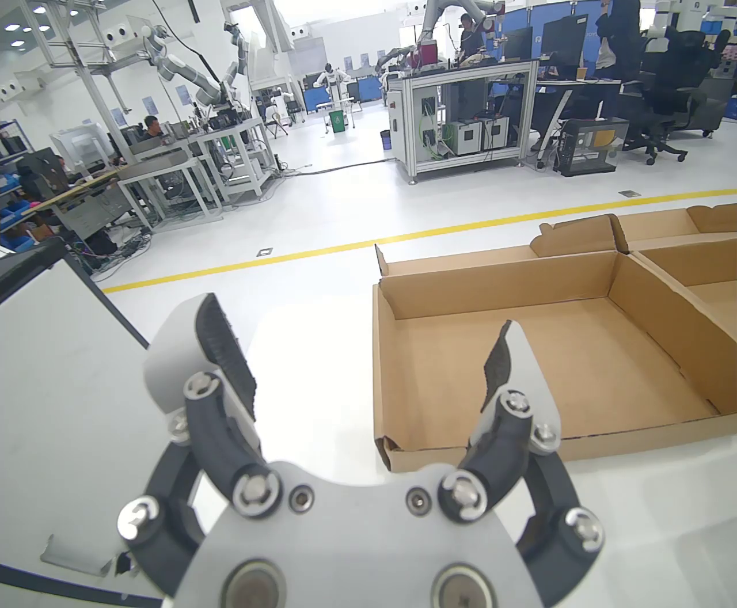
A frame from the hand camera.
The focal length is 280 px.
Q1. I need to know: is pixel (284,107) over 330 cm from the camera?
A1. Yep.

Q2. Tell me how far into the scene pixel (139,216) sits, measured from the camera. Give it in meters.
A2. 3.388 m.

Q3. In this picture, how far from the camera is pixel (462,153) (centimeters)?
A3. 281.2 cm.

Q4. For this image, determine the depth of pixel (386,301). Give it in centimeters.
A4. 37.7 cm.

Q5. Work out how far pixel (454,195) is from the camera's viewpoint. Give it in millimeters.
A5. 2538 mm.

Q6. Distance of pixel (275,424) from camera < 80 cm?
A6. Yep.

